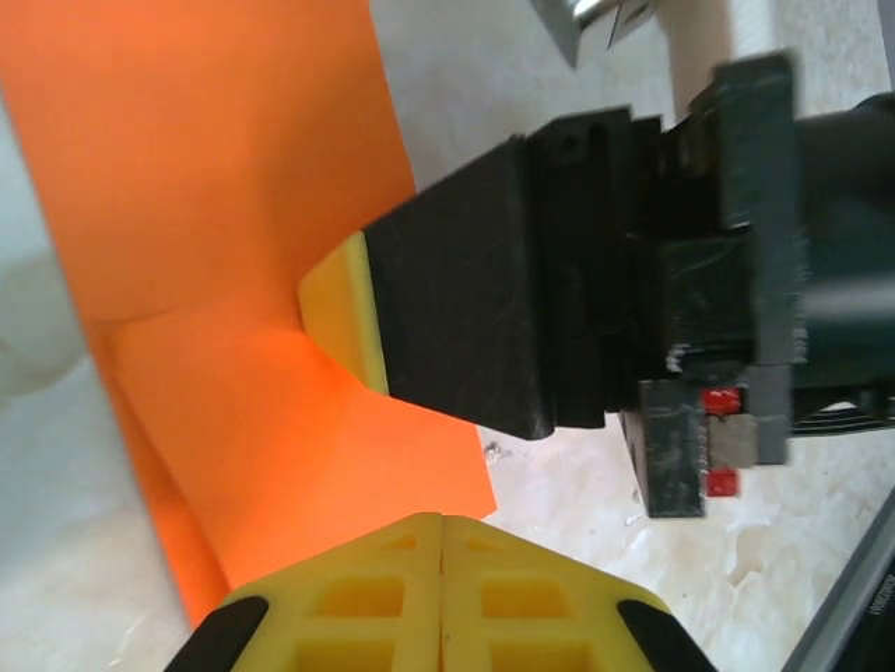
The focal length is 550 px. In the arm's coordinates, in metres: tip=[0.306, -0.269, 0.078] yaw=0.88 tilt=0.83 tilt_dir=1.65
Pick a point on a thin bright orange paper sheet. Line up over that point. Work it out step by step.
Thin bright orange paper sheet: pixel (210, 140)
Where the gripper would land: (293, 487)
Gap right in the image ≈ -0.025 m
Gap up in the image ≈ 0.087 m
Image right, in the arm's axes = (cos(yaw), sin(yaw)) = (cos(0.88), sin(0.88)) = (0.637, 0.771)
Image up, in the arm's axes = (-sin(yaw), cos(yaw)) = (-0.771, 0.637)
Move = gap right × image right + gap up × image up = -0.025 × (0.637, 0.771) + 0.087 × (-0.771, 0.637) = (-0.083, 0.036) m
Target = tip + move = (0.306, -0.269) + (-0.083, 0.036) = (0.223, -0.233) m
Distance to move = √((-0.083)² + 0.036²) = 0.090 m
Lined up already (within 0.02 m)? 0.090 ≥ 0.02, so no
